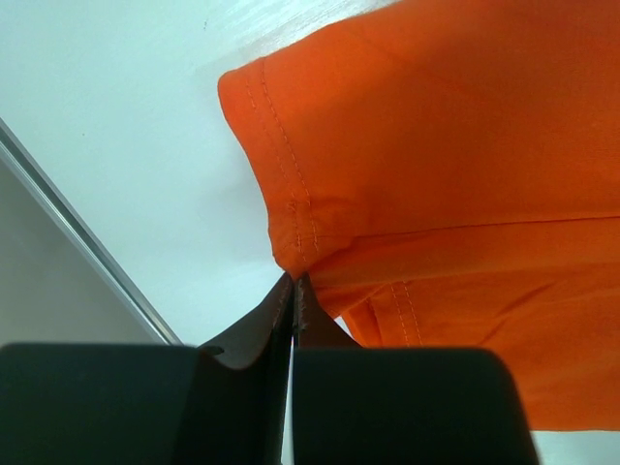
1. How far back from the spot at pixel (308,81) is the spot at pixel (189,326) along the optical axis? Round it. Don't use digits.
ten centimetres
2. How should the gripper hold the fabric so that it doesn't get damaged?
Pinch it firmly near the stitched hem and lift slowly so it doesn't snag or tear.
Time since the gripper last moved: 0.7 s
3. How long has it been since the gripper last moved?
It has been 0.7 s since the gripper last moved.
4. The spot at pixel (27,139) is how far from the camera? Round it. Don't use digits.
nineteen centimetres
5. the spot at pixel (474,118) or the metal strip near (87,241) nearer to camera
the spot at pixel (474,118)
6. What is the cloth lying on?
The cloth is lying on a smooth, pale surface.
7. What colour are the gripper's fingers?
Black
